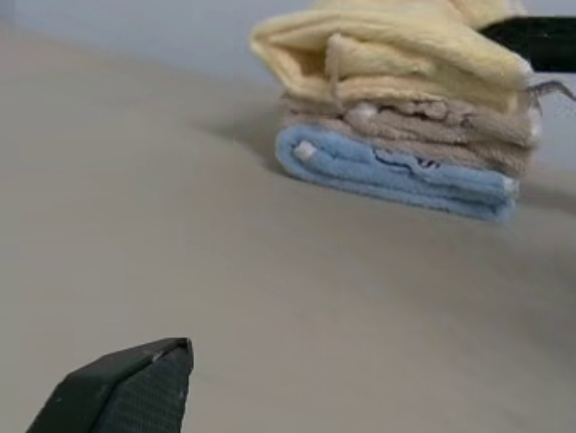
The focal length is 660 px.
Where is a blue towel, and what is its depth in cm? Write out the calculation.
Position in the image: (389, 178)
Endpoints: (276, 144), (514, 204)
Size in the image = sqrt((514 - 276)**2 + (204 - 144)**2) = 245 px
Physical size ~ 14.8 cm
Distance = focal length * physical size / size in the image = 660 * 14.8 / 245 = 39.9 cm
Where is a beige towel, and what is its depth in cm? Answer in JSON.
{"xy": [426, 121], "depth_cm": 38.3}
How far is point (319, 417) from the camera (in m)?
0.19
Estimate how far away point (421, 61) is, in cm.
37.4
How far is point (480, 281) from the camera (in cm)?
31.6
